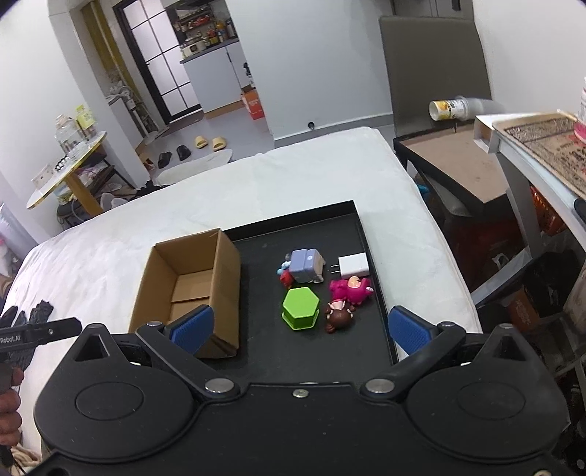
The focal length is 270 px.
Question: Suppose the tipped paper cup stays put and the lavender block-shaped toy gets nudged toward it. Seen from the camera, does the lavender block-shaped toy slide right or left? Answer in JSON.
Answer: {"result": "right"}

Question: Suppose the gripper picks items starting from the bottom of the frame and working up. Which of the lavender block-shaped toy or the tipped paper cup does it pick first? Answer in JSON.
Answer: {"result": "the lavender block-shaped toy"}

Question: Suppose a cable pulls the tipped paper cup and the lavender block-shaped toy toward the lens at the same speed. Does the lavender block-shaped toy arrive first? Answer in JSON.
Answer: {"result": "yes"}

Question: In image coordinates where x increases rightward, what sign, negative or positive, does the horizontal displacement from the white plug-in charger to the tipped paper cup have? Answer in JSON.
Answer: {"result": "positive"}

